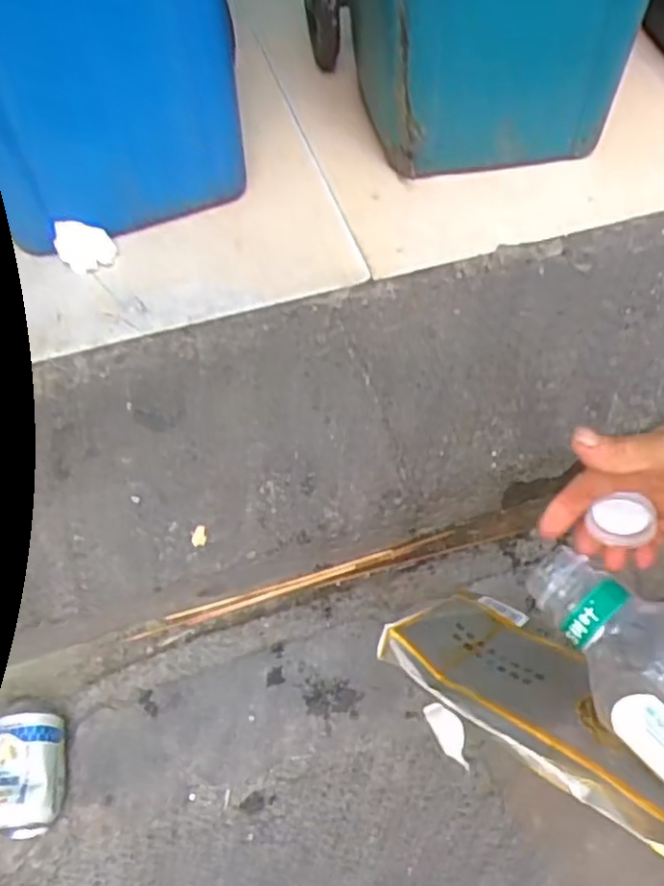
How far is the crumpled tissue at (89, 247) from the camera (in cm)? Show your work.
Edge pixels: (54, 247), (117, 248)
True size ≈ 8.5 cm
Size in the image = √((117 − 54)² + (248 − 247)²) = 63 px
Focal length ≈ 740 px
Depth = focal length × true size / size in the image = 740 × 8.5 / 63 = 99.8 cm
